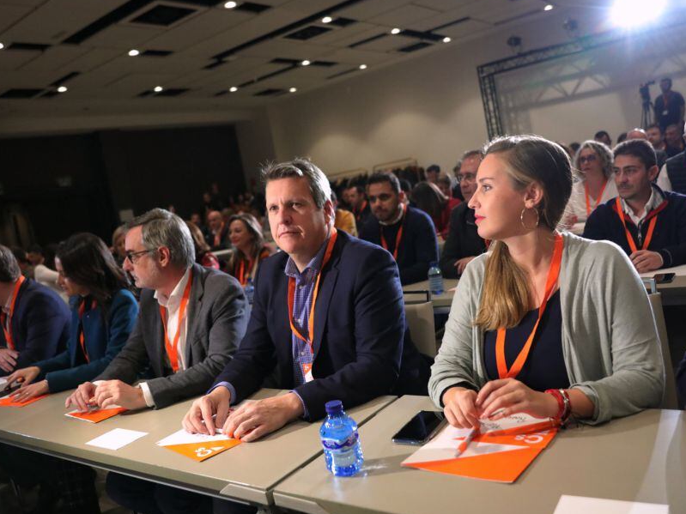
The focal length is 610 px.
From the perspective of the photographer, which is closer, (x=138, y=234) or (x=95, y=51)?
(x=138, y=234)

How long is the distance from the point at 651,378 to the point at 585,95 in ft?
35.9

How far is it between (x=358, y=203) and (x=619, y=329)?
6.75 meters

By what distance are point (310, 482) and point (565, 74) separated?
1153cm

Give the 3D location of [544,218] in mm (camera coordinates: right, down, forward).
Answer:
(535, -103, 1662)

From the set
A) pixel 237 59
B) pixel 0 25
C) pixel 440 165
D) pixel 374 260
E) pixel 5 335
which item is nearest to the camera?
pixel 374 260

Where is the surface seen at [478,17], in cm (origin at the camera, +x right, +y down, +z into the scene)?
(220, -390, 1011)

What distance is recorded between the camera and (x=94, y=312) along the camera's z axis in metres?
2.90

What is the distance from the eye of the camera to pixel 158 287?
250 centimetres

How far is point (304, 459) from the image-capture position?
4.86ft

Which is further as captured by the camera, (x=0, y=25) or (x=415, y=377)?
(x=0, y=25)

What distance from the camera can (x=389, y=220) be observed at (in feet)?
14.4

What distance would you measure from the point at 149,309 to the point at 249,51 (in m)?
7.59

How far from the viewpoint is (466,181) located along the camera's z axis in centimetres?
465

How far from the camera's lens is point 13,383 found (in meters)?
2.79

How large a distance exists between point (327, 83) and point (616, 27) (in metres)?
5.84

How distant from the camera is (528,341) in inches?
64.1

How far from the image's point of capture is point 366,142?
45.9 feet

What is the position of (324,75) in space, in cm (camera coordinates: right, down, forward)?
(-38, -375, 1266)

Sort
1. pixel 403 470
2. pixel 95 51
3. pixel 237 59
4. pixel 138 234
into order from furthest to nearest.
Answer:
pixel 237 59, pixel 95 51, pixel 138 234, pixel 403 470

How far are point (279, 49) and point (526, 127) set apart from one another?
5.16 m

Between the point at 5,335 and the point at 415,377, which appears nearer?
the point at 415,377

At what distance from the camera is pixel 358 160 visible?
14215 mm
